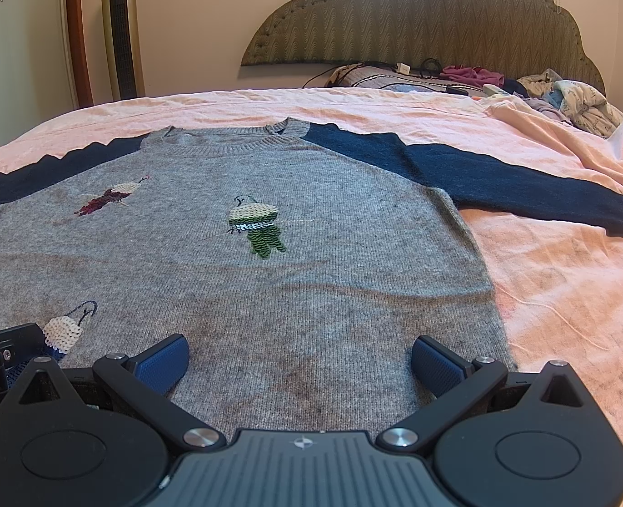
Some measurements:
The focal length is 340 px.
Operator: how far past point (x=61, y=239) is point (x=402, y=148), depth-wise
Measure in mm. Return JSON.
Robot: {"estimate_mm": 116}
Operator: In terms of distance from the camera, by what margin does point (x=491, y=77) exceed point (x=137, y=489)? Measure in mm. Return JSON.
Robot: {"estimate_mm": 1095}
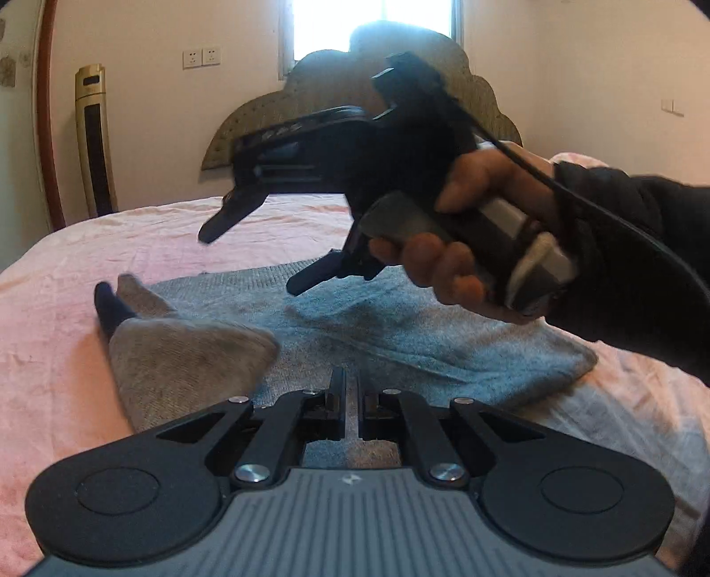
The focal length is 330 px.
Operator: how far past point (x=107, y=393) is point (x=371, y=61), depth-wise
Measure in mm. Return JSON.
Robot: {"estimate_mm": 1165}
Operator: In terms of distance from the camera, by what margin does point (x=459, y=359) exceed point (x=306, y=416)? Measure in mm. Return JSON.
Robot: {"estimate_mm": 145}
